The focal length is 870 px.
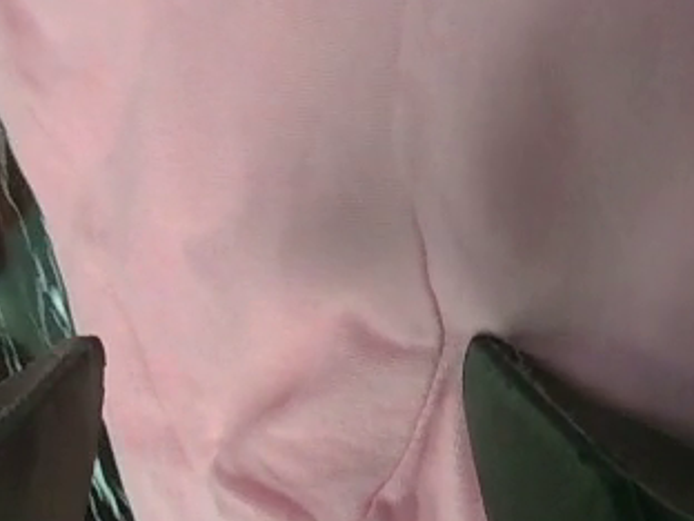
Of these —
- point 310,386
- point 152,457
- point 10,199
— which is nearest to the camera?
point 310,386

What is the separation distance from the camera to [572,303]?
0.433 ft

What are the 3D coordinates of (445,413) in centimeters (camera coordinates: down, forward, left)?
(2.8, 16.3, -1.8)

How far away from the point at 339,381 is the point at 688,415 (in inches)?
2.98

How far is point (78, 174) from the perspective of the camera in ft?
0.762

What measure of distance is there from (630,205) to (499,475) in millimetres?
43

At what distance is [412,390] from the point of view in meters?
0.167

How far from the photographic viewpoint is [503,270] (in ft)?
0.462

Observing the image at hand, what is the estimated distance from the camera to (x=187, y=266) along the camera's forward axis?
0.673 ft

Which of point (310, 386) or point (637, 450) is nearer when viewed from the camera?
point (637, 450)

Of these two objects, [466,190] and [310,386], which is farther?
[310,386]

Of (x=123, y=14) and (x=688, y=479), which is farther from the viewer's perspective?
(x=123, y=14)

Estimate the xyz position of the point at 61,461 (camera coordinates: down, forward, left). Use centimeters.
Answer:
(2.8, 11.9, 4.0)

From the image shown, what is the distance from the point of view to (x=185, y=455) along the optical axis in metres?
0.248

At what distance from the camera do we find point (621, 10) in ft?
0.366

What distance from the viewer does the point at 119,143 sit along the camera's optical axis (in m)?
0.212

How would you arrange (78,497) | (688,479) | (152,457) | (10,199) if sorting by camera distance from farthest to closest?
1. (10,199)
2. (152,457)
3. (78,497)
4. (688,479)

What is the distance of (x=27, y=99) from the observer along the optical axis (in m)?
0.240

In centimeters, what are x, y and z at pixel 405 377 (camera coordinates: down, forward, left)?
(2.2, 16.7, -1.1)

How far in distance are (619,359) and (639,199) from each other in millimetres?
25

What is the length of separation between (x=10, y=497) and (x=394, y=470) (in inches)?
3.80

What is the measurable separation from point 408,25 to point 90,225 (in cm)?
13.1

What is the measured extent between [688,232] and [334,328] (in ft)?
0.261
